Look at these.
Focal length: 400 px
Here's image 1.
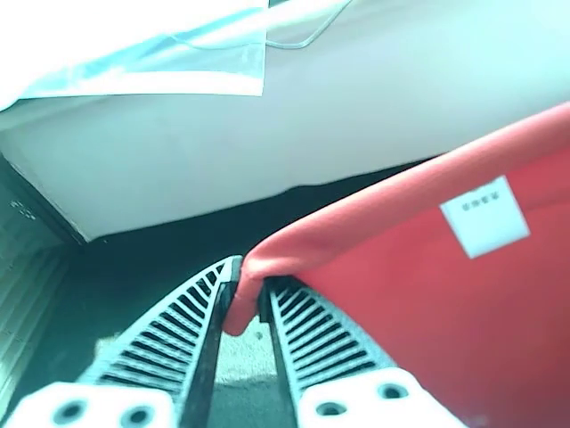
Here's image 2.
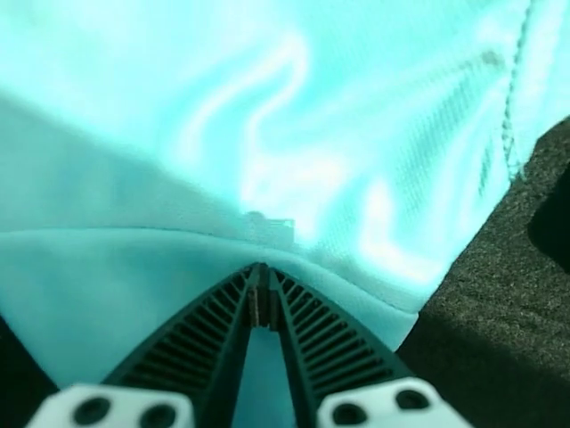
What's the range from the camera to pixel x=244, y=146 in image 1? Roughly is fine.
About 26 inches from the camera.

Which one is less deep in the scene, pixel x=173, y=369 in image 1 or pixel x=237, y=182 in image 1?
Pixel x=173, y=369 in image 1.

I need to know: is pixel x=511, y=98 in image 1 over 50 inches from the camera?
No

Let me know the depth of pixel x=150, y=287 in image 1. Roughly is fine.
It's roughly 27 inches from the lens.

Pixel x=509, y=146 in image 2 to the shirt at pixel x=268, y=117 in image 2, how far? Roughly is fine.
About 3 inches.

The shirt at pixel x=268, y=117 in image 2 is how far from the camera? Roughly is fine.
5 inches from the camera.

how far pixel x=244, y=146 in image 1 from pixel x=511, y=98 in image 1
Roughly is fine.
The distance is about 16 inches.

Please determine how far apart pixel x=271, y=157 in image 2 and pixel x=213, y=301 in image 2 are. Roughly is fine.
Roughly 2 inches in a straight line.

